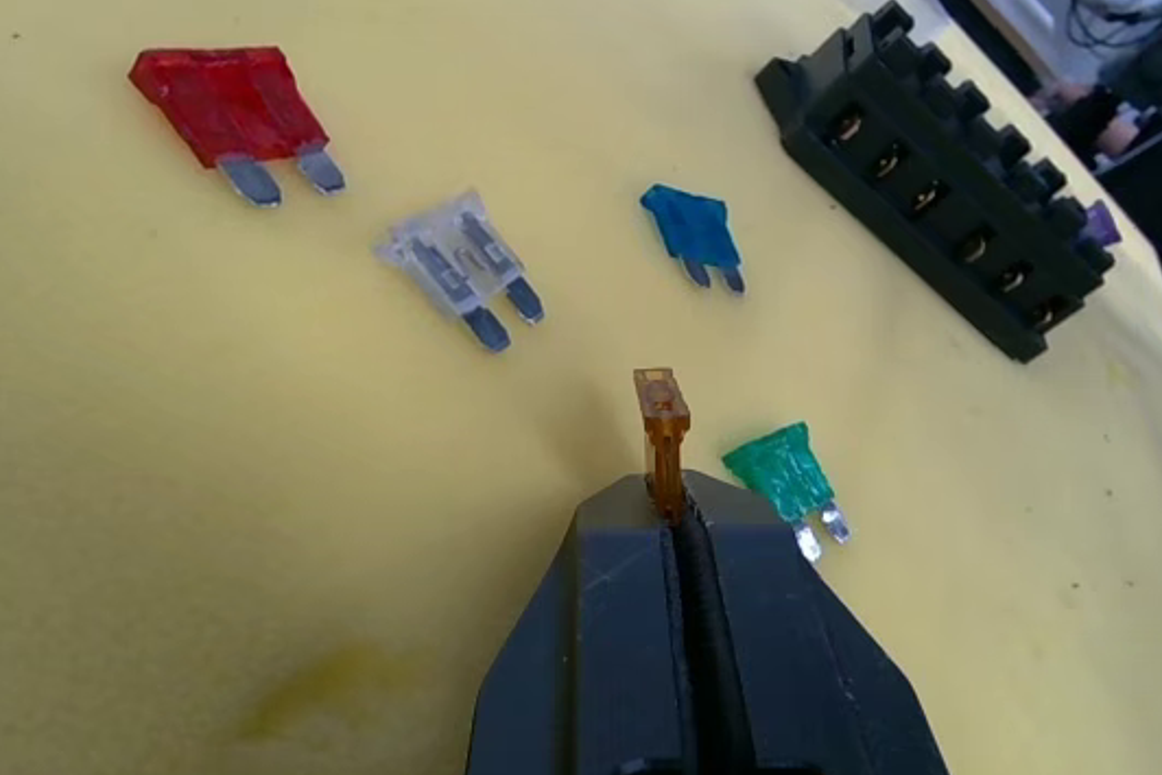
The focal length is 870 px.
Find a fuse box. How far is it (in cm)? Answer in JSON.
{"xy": [938, 177], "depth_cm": 22.5}
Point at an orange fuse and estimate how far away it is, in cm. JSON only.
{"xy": [662, 428], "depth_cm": 10.5}
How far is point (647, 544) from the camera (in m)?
0.078
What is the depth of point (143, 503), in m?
0.079
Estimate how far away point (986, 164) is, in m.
0.222
